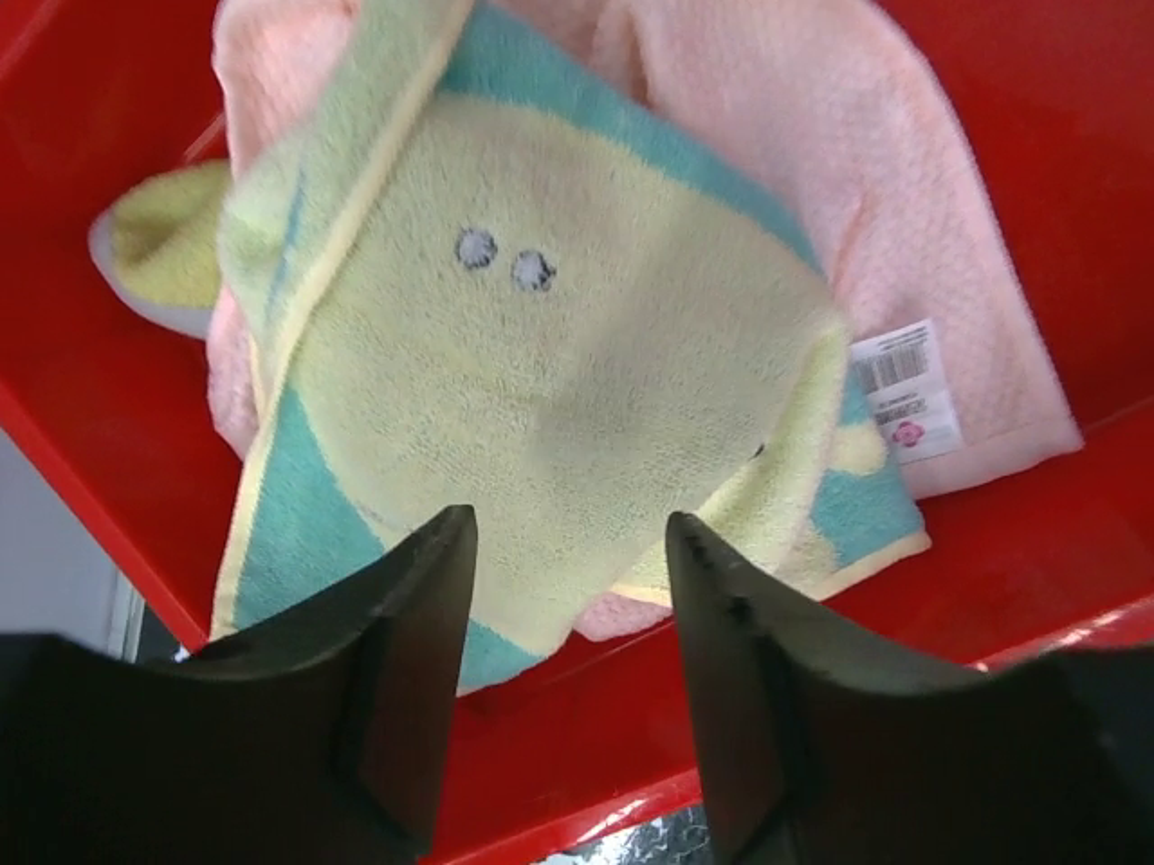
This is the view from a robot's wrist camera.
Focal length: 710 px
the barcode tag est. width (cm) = 2.3
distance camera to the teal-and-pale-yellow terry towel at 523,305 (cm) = 17.2
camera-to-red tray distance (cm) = 24.7
